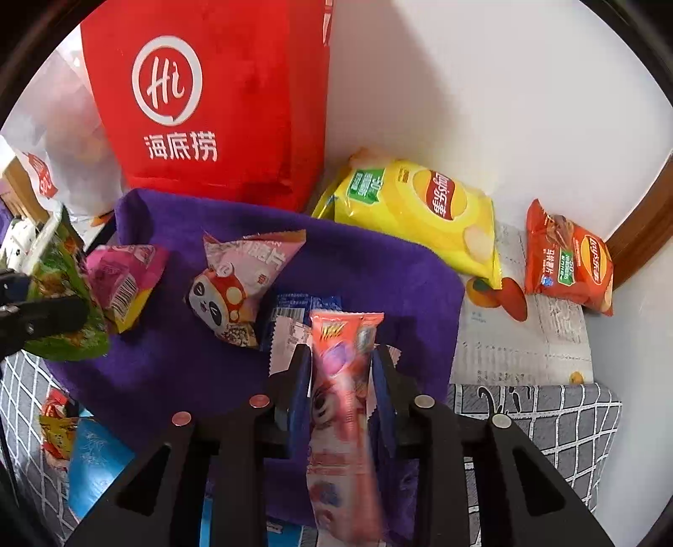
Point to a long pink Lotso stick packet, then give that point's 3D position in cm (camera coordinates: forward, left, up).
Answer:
(341, 378), at (9.8, 0.0, -3.6)

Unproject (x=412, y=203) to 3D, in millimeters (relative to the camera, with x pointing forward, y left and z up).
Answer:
(218, -63, 74)

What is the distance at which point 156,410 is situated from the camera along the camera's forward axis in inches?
5.40

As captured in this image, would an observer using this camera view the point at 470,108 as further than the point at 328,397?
Yes

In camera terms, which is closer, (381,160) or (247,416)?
(247,416)

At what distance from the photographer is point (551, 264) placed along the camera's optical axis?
22.2 cm

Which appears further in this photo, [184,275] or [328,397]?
[184,275]

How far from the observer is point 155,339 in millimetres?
168

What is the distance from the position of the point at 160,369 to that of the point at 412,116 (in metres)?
0.324

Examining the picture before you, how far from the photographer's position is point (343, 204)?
21.2 centimetres

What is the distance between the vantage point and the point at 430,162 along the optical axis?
0.848 feet

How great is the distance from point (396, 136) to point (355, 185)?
9.1 centimetres

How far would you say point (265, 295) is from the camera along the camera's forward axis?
0.180 m

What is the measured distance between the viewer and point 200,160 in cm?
18.0

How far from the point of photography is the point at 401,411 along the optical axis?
7.5 cm

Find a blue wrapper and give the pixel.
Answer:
[306,307]

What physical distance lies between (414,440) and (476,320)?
17.9 cm

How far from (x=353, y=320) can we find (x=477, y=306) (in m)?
0.159

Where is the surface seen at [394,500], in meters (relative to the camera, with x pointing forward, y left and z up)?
(0.104, -0.029, -0.116)

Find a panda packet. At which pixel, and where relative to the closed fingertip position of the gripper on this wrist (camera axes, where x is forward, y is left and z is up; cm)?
[235, 286], offset (1.8, 6.5, 3.6)
